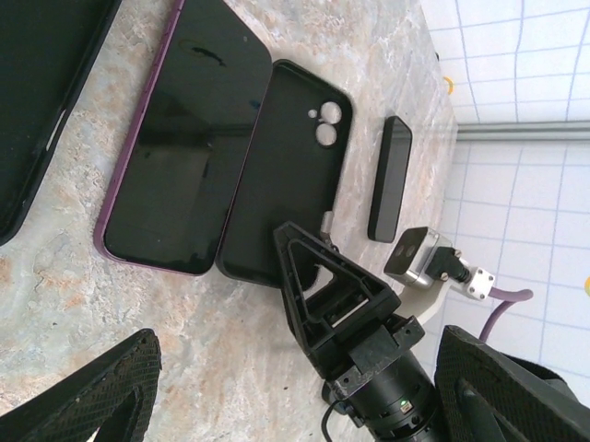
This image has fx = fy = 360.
(1) If someone accidentally deleted half the image and the phone at (184, 138) survived, which half went, left or right?
[A] left
[B] right
Solution: B
(2) Holding the phone at (184, 138) still, which way must the gripper be shifted, right or left as the camera sees it, to end up at the phone at (184, 138)?
[A] left
[B] right
Solution: A
